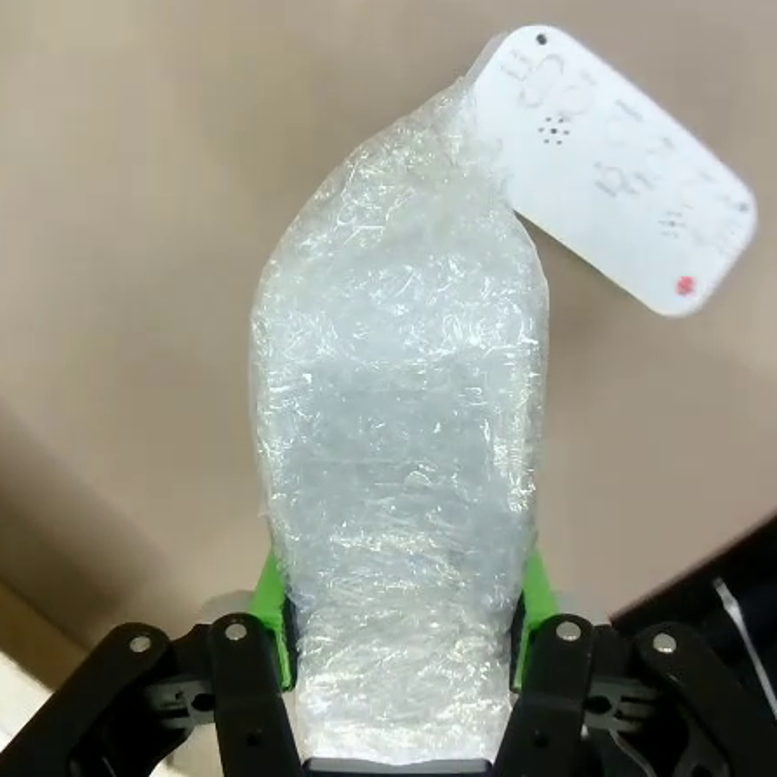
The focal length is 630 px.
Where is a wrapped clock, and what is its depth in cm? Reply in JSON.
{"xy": [402, 464], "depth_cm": 11.6}
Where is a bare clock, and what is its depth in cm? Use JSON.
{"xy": [616, 172], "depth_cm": 22.8}
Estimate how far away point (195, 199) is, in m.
0.285
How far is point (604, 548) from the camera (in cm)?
36.9
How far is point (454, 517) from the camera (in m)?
0.119
